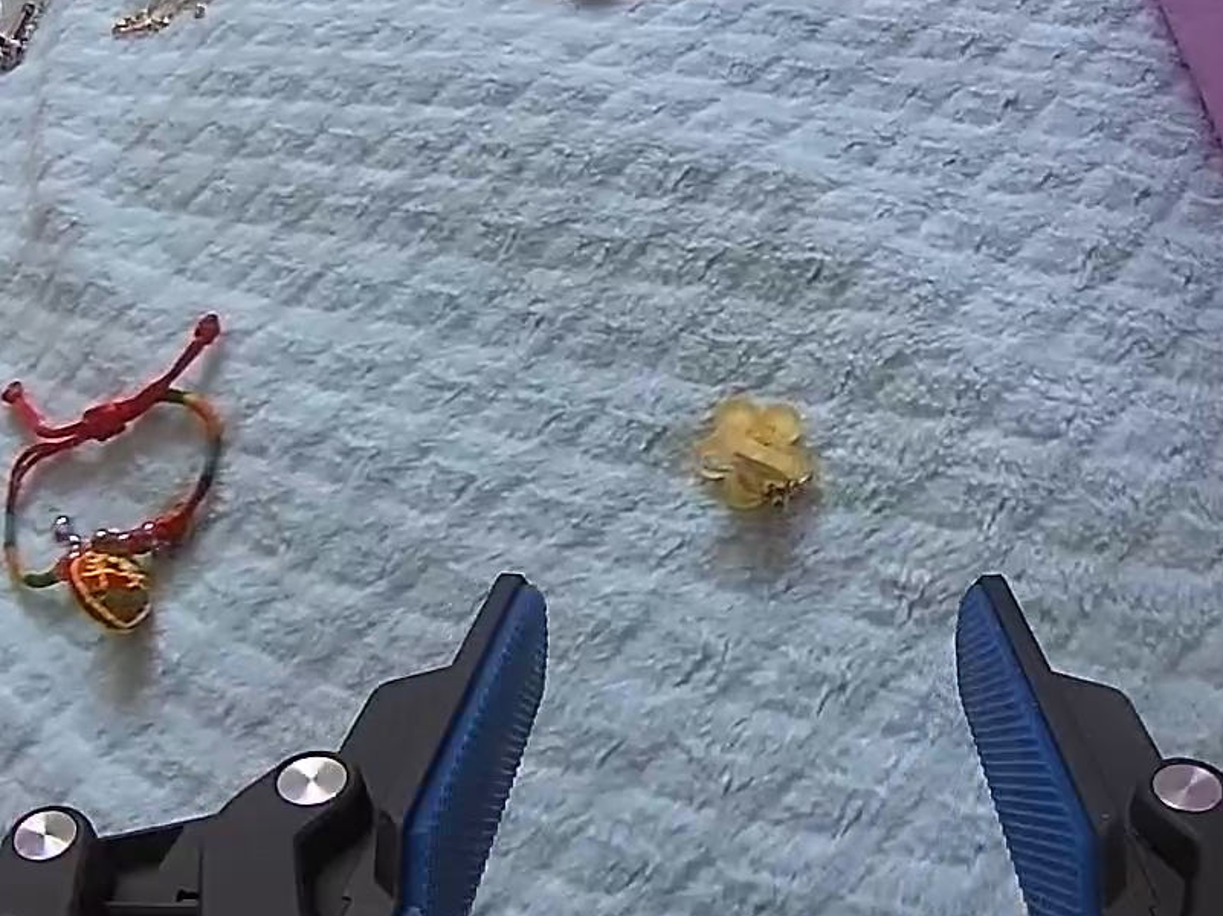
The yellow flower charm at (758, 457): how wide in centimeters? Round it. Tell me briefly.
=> I'd estimate 2 cm.
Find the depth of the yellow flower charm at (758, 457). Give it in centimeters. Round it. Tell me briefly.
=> The yellow flower charm at (758, 457) sits about 17 cm away.
